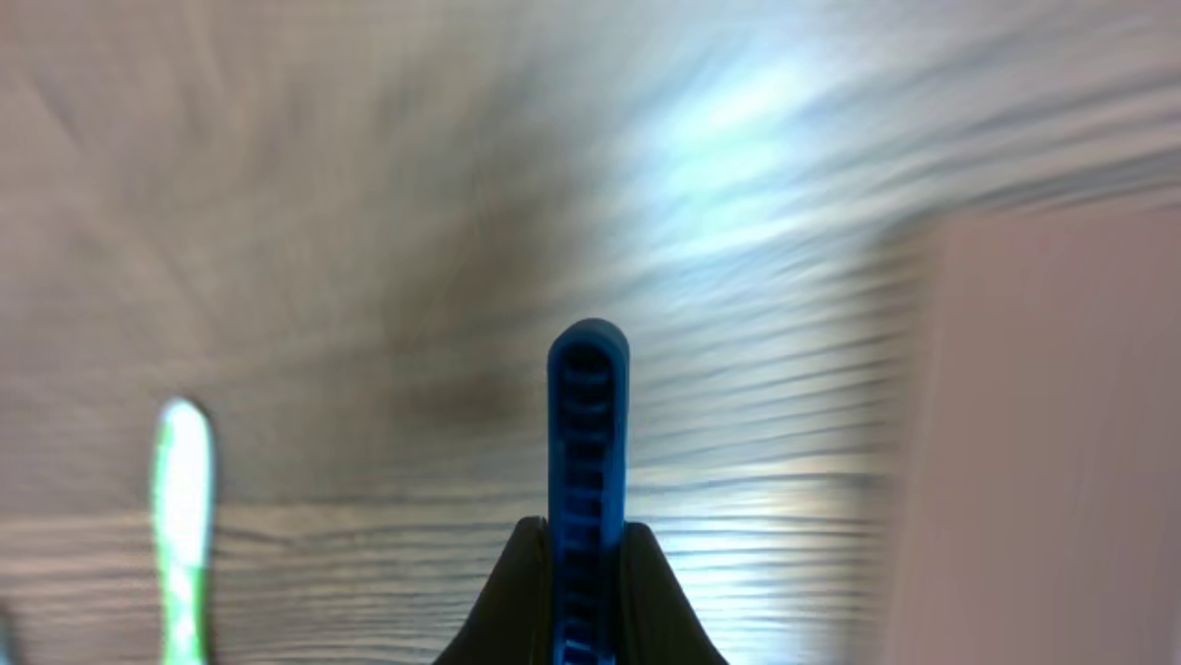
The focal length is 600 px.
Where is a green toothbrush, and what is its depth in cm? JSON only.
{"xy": [181, 490], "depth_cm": 19.8}
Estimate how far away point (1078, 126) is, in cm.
18.2
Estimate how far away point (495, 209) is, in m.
0.185
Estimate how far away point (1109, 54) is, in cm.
17.8
